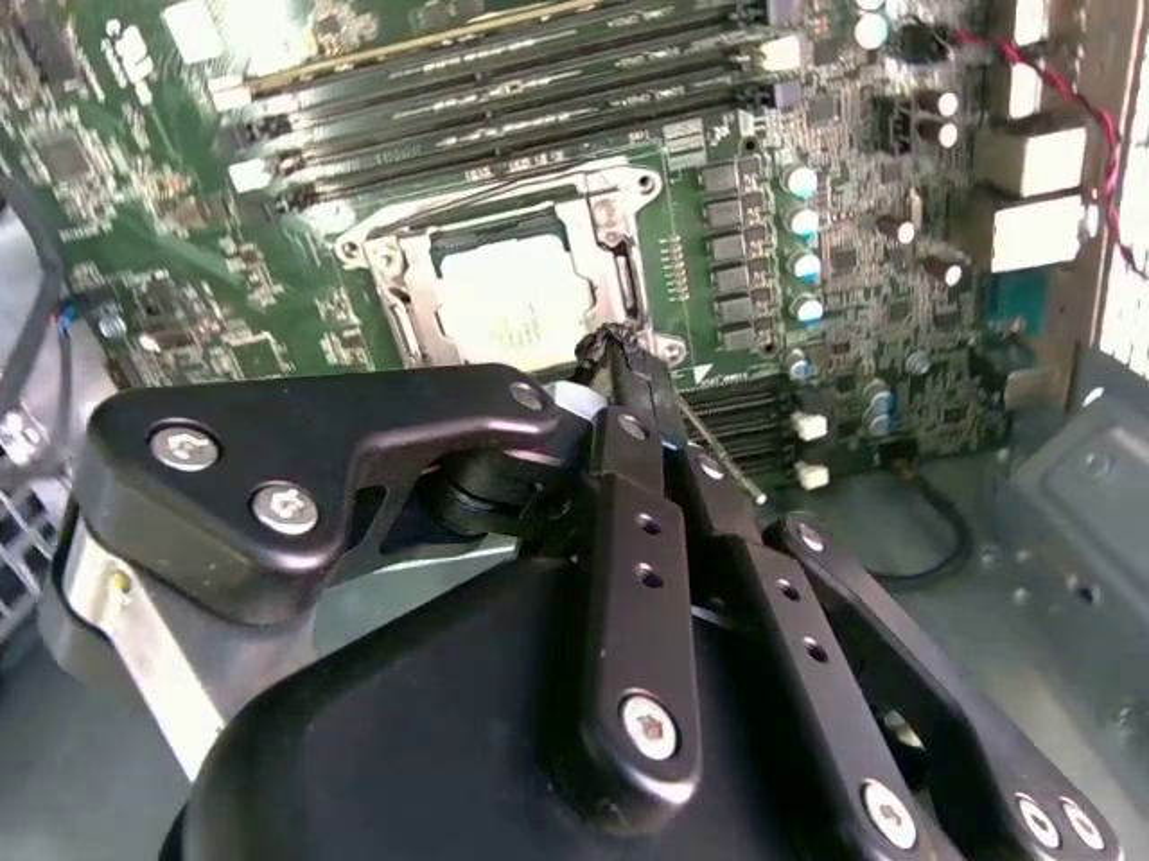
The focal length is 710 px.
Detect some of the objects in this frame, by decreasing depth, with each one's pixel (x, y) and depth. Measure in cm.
black cable: [961, 553]; 21.7 cm
green motherboard: [767, 192]; 21.6 cm
red and black cable: [1108, 191]; 18.2 cm

